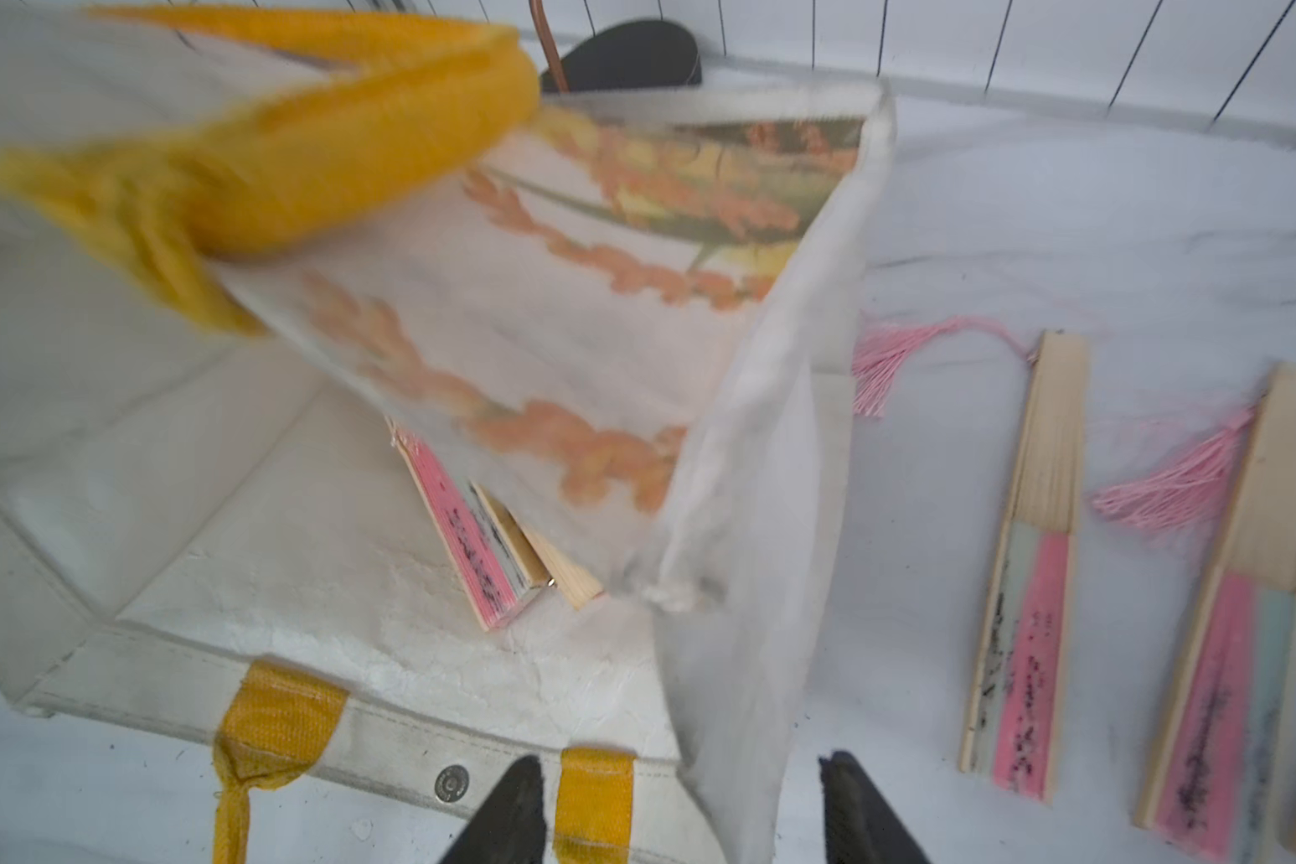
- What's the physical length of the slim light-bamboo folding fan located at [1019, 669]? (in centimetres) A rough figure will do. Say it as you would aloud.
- Twenty-one centimetres.
